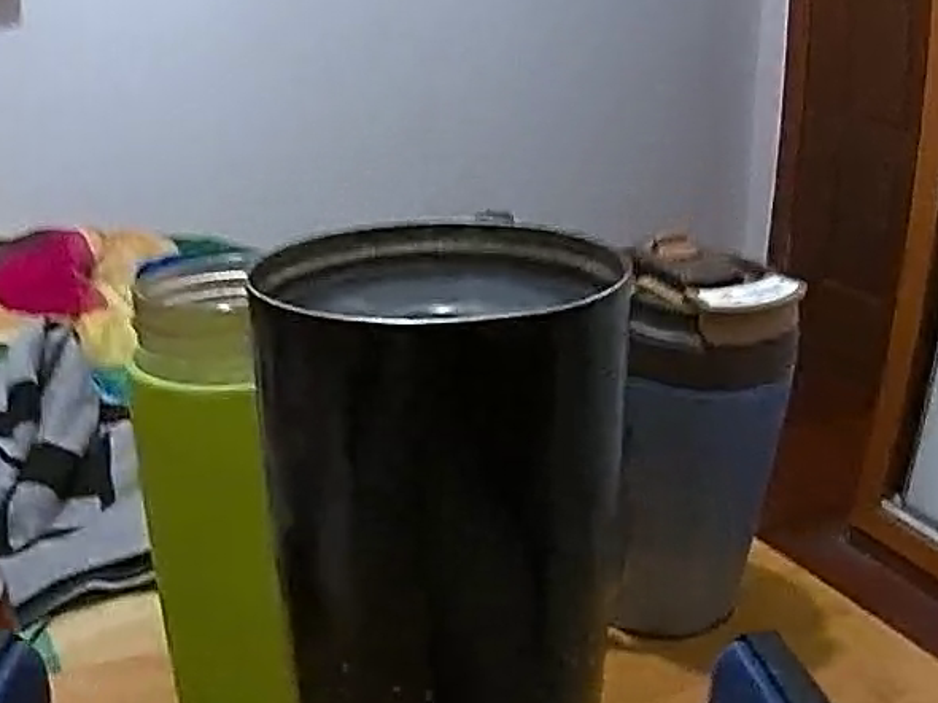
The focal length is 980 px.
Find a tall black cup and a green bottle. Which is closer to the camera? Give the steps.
Tall black cup: at (439, 371), depth ≈ 13.6 cm
Green bottle: at (201, 465), depth ≈ 24.7 cm
Compare the depths: 13.6 < 24.7
Answer: tall black cup
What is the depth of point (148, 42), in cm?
176.1
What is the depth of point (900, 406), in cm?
149.3
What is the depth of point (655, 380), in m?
0.34
